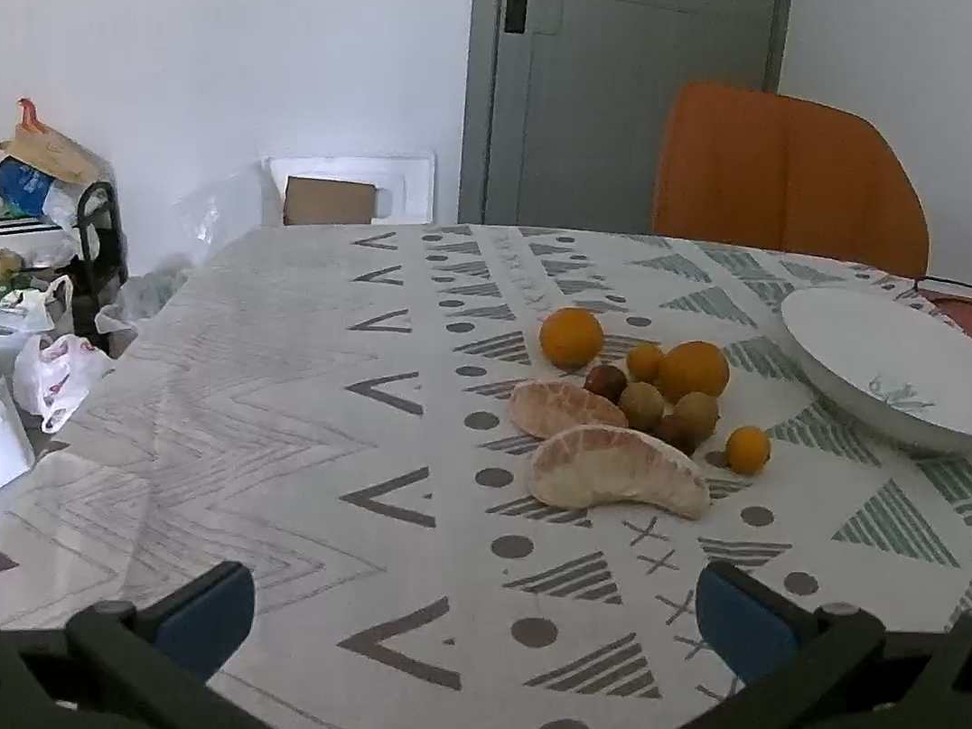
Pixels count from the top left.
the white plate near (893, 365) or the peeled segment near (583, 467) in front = the peeled segment
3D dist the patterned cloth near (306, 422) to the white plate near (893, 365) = 415 millimeters
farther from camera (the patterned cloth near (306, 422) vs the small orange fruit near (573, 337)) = the small orange fruit
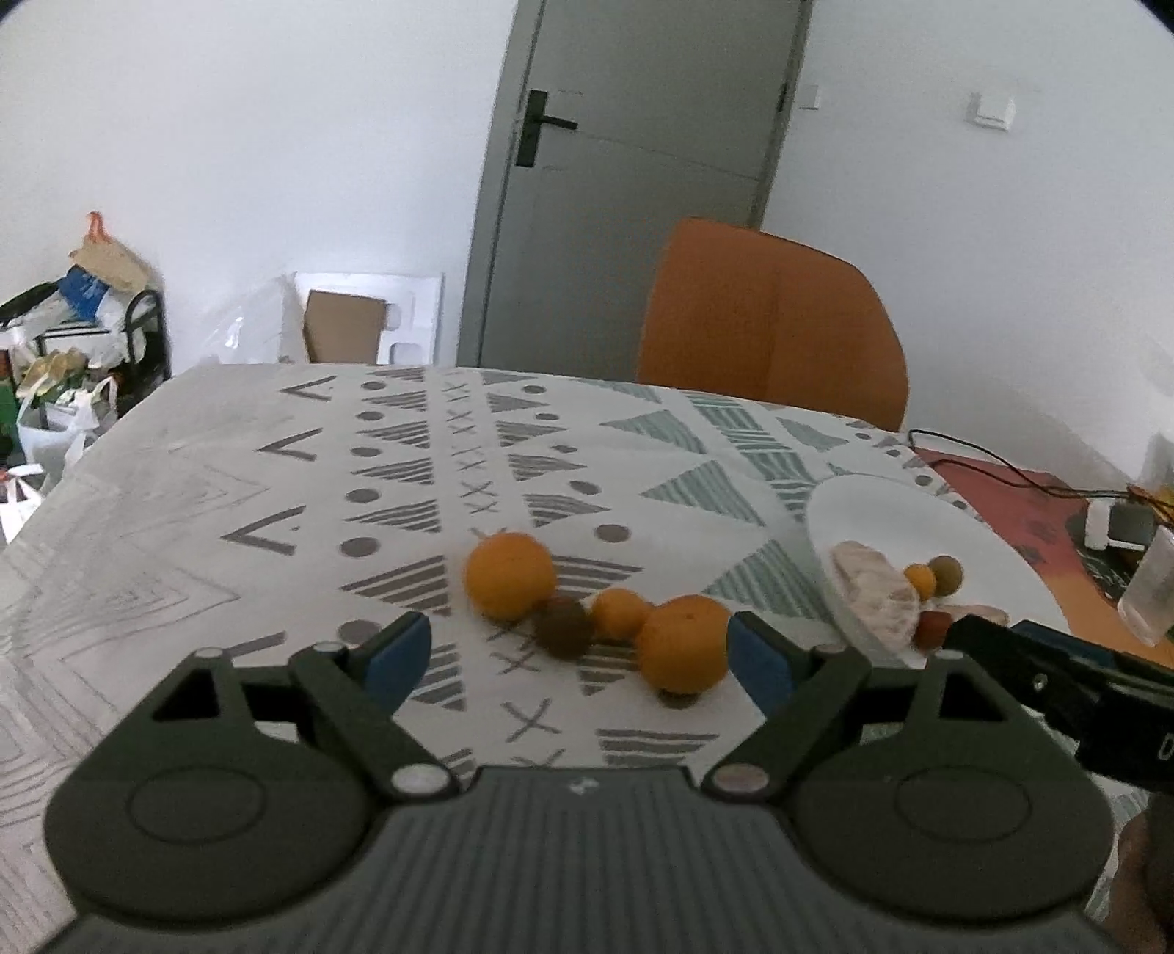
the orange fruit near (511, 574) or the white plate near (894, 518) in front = the orange fruit
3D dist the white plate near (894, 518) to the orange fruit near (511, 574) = 259 millimeters
